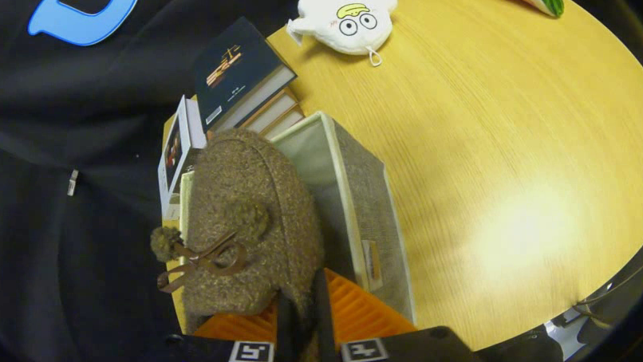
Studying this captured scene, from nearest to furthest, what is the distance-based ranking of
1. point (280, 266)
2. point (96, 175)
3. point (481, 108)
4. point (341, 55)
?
point (280, 266), point (481, 108), point (341, 55), point (96, 175)

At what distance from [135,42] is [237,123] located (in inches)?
21.67

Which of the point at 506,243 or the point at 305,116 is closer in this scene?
the point at 506,243

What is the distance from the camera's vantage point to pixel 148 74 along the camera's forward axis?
62.4 cm

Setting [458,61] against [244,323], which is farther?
[458,61]

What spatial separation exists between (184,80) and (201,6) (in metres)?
0.288

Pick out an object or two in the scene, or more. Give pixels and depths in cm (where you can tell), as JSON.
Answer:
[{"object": "open grey fabric storage box", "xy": [372, 206]}, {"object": "white plush toy", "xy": [344, 17], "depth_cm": 33.2}, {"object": "upright booklet", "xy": [175, 152], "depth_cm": 49.6}, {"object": "brown fuzzy shoe", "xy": [249, 222]}, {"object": "yellow wooden table", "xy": [503, 135], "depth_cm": 27.0}, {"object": "metal buckle", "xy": [205, 261]}]

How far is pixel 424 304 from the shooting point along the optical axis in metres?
0.273

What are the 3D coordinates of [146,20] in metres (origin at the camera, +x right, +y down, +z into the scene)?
(-0.477, -0.507, 0.464)

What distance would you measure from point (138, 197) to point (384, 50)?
1.118m

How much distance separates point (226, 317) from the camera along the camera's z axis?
0.090 metres

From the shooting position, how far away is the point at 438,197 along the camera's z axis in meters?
0.304

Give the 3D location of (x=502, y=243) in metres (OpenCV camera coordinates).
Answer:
(0.210, 0.085, 0.243)

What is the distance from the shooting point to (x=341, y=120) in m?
0.407

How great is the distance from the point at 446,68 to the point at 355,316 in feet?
1.294

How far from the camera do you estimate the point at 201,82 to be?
437 millimetres

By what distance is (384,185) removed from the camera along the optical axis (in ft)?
1.056

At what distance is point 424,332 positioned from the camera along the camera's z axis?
2.73 inches
